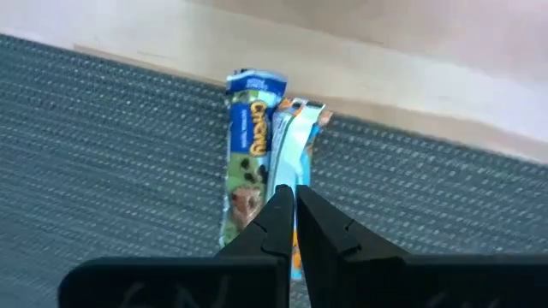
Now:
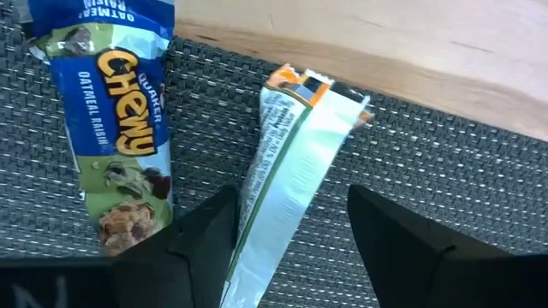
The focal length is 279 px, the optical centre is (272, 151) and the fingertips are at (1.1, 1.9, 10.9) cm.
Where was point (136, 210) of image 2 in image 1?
[252, 189]
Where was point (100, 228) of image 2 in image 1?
[232, 196]
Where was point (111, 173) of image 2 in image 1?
[243, 164]
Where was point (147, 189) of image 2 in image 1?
[260, 176]
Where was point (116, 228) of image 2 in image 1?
[241, 198]
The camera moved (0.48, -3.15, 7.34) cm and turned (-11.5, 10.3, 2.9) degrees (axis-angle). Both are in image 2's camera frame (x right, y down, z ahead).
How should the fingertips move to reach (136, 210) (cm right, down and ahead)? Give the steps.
Match in image 1: (252, 189)
Lens distortion: small
Without the rotation = (252, 189) rotated by (11.5, -10.3, -2.9) degrees = (201, 135)
Shift in y = 135 − 210 = -75 px
Pixels from centre = 135 − 151 = -16 px
Depth = (focal length × move down − pixels from centre × move ahead) / shift = (279 × (-3.15) − (-16) × 7.34) / (-75) = (-878.85 − (-117.44)) / (-75) = -761.41 / (-75) = 10.2 cm
Right of the camera = (x − centre x) × depth / focal length = (136 − 272) × 10.2 / 279 = -5.0 cm
Down from the camera = (y − centre y) × depth / focal length = (210 − 151) × 10.2 / 279 = 2.2 cm
Offset = (right, down, depth) − fingertips = (-5.0, 2.2, 10.2) − (1.1, 1.9, 10.9) = (-6.1, 0.3, -0.7) cm
Would the fingertips close on that exact spot? no
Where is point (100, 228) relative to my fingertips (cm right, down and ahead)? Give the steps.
Match in image 1: (232, 196)
Lens distortion: small
Without the rotation = (232, 196) rotated by (11.5, -10.3, -2.9) degrees = (181, 144)
Shift in y = 144 − 228 = -84 px
Pixels from centre = 144 − 151 = -7 px
Depth = (focal length × move down − pixels from centre × move ahead) / shift = (279 × (-3.15) − (-7) × 7.34) / (-84) = (-878.85 − (-51.38)) / (-84) = -827.47 / (-84) = 9.9 cm
Right of the camera = (x − centre x) × depth / focal length = (100 − 272) × 9.9 / 279 = -6.1 cm
Down from the camera = (y − centre y) × depth / focal length = (228 − 151) × 9.9 / 279 = 2.7 cm
Offset = (right, down, depth) − fingertips = (-6.1, 2.7, 9.9) − (1.1, 1.9, 10.9) = (-7.2, 0.8, -1.0) cm
Would the fingertips close on that exact spot? no
